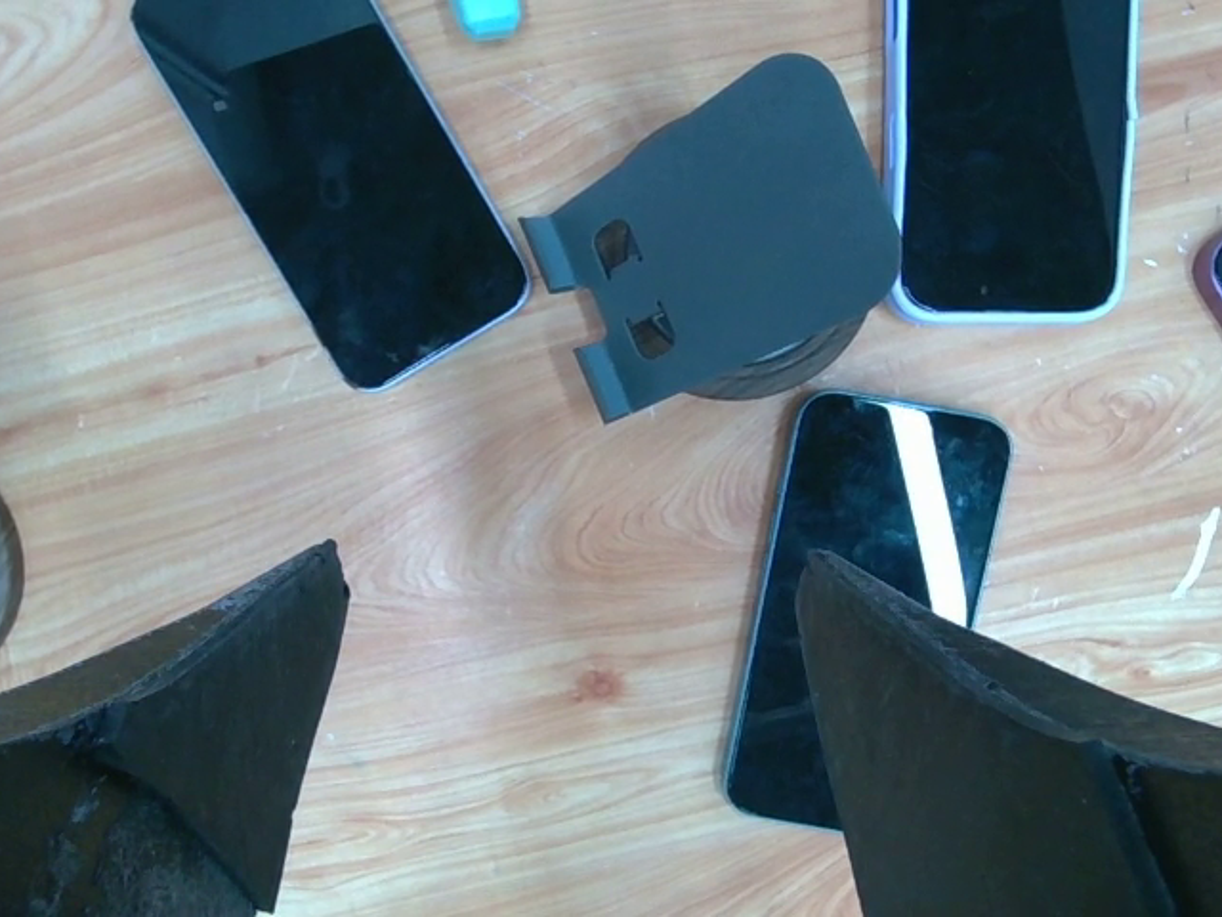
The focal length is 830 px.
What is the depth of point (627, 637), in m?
0.28
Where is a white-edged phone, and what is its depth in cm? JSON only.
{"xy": [1011, 86], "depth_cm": 25.6}
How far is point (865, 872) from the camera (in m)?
0.12
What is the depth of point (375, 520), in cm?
28.0
